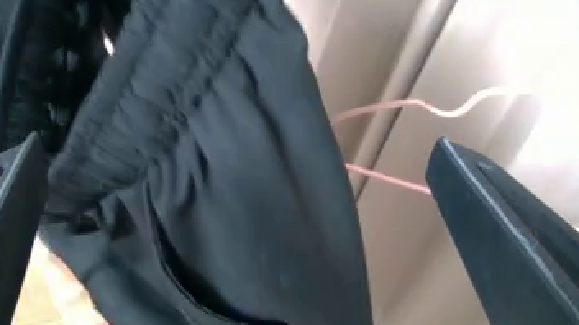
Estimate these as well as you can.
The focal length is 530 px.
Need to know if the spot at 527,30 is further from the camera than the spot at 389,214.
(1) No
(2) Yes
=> 1
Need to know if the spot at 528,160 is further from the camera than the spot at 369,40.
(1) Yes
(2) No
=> 2
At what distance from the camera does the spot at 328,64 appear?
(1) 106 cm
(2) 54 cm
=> 1
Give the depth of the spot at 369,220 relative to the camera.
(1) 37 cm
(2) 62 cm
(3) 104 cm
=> 3
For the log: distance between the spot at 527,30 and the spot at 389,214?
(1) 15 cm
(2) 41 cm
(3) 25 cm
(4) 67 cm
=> 2
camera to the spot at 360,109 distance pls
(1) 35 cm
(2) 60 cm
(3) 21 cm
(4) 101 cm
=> 4
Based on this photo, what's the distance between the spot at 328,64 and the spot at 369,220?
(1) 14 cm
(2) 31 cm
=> 2
